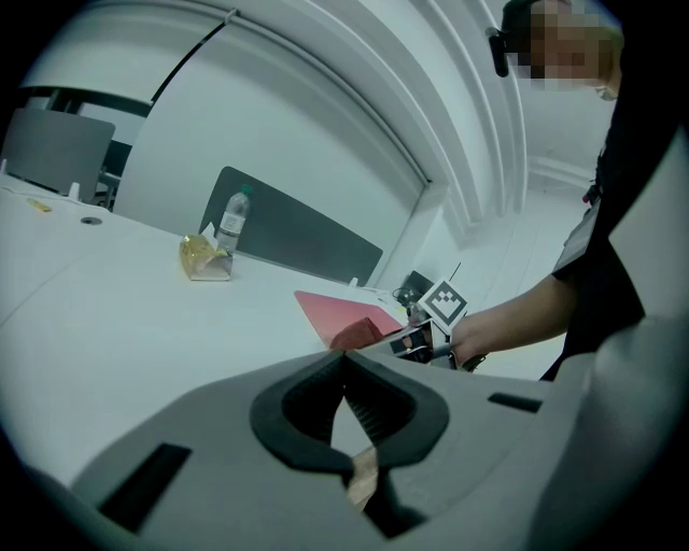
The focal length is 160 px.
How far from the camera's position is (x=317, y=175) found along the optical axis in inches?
30.55

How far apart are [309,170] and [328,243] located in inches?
16.87

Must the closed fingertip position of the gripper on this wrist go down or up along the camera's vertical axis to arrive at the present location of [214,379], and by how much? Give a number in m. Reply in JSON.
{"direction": "down", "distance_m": 0.065}

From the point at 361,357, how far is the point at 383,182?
1192 mm

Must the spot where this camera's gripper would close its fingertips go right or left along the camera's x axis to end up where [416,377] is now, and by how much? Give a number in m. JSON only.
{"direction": "right", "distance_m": 0.027}

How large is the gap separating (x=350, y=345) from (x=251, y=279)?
0.316 meters

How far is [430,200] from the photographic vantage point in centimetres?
124.0

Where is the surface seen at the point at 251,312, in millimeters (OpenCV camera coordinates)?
(-178, 74, 279)

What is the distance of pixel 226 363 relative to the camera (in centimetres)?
16.1

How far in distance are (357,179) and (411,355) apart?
98.7cm

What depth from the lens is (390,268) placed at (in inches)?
53.21

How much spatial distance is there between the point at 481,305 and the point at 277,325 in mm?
2168

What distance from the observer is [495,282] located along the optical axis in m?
1.509

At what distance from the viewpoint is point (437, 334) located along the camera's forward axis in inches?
8.04

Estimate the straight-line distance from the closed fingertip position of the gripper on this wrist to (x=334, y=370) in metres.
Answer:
0.024

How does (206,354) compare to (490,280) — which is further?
(490,280)

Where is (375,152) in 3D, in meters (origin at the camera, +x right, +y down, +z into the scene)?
(0.193, -0.790, 0.899)

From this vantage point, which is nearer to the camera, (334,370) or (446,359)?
(334,370)

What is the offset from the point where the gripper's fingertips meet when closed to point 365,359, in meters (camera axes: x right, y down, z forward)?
(0.004, -0.001, -0.018)

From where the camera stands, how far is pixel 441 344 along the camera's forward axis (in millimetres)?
199

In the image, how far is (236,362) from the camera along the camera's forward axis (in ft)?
0.564

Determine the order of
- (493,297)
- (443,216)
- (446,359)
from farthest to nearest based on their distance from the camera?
(493,297)
(443,216)
(446,359)

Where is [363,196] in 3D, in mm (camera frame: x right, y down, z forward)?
(116, -501, 983)

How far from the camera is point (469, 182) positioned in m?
1.210

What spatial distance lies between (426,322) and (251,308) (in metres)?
0.314

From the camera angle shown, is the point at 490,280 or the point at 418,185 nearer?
the point at 418,185

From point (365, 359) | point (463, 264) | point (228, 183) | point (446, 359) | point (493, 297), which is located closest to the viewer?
point (365, 359)
